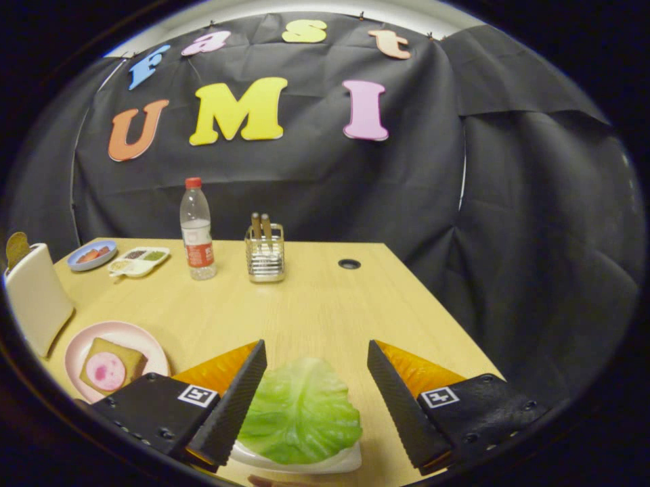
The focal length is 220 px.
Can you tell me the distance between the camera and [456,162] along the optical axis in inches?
27.80

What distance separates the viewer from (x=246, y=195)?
729 mm

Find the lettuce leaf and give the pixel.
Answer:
[300, 412]

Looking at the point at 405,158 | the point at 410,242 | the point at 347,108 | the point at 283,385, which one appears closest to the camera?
the point at 283,385

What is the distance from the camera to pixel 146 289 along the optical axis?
0.330 metres

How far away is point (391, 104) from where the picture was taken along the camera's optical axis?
651 millimetres

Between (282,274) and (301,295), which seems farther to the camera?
(282,274)

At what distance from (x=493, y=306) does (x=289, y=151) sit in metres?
0.979

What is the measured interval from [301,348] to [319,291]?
0.554ft

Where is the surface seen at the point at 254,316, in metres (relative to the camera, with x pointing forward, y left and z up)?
(0.322, 0.115, -0.136)

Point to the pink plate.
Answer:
(83, 348)

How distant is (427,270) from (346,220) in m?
0.438

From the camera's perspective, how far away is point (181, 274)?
0.418 metres

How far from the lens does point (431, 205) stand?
77.9cm

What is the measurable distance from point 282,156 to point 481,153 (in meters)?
0.759

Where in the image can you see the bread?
[113, 366]

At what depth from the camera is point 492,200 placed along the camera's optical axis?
0.599 metres

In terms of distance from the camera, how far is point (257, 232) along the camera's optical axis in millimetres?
373

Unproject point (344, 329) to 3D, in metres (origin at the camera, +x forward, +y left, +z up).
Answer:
(0.307, -0.029, -0.150)

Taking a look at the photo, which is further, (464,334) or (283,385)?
(464,334)
